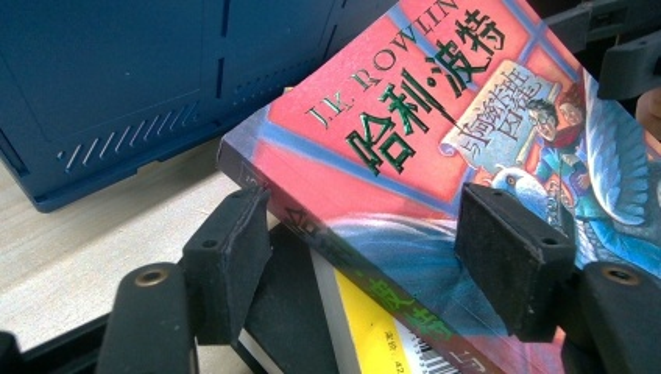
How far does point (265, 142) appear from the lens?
0.092 meters

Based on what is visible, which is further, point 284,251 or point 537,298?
point 284,251

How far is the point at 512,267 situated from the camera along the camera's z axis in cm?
6.9

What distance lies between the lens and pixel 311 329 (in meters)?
0.108

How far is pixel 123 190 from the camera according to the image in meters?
0.152

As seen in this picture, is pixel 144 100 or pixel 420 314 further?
pixel 144 100

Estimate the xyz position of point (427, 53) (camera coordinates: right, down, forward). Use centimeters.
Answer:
(4.0, -5.5, 13.8)

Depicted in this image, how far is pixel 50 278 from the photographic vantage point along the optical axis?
0.125 m

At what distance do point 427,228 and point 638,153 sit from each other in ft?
0.462

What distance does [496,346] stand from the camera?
0.082 metres

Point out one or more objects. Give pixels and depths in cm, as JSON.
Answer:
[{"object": "yellow book", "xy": [367, 334], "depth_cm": 8.8}]

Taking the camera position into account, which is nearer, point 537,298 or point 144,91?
point 537,298

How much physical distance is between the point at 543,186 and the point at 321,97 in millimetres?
90

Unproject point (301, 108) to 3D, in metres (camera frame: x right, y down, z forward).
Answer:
(-0.009, -0.023, 0.100)

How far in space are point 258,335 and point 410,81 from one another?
10.3 centimetres

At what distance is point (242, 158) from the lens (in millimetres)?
89

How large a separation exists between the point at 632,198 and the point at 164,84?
0.201m

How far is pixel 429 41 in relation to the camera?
140 mm
